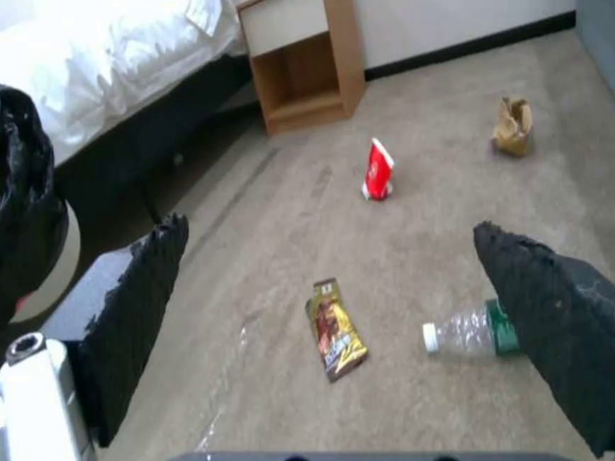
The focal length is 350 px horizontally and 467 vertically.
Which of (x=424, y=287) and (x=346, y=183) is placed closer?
(x=424, y=287)

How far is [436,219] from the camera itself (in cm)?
78.8

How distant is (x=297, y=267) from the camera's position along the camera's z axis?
0.82 metres

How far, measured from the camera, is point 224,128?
200.3 cm

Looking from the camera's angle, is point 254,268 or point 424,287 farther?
point 254,268

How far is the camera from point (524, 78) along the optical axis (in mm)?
1176

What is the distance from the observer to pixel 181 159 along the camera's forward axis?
1.79 metres

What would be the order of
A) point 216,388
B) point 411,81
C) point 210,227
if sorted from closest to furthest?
point 216,388, point 210,227, point 411,81

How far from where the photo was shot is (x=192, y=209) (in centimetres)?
129.4

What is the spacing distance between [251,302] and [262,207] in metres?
0.38

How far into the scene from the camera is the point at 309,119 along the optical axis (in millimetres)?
1517

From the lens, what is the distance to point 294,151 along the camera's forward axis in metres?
1.39

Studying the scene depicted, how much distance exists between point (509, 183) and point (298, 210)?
0.54m

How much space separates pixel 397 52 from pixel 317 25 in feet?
1.62

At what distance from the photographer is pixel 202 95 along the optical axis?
1.36m

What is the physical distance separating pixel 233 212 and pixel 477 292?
31.05 inches

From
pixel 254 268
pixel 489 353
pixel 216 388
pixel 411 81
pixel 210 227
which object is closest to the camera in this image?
pixel 489 353

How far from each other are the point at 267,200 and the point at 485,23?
3.621 feet

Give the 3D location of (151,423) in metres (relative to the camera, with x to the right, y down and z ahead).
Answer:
(-0.288, 0.266, 0.626)

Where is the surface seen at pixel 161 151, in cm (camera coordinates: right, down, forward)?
(-50.4, -20.3, 117.1)

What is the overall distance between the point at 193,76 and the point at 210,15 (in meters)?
0.18

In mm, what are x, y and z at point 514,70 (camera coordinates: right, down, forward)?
(749, -435, 1252)

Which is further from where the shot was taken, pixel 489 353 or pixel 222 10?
pixel 222 10
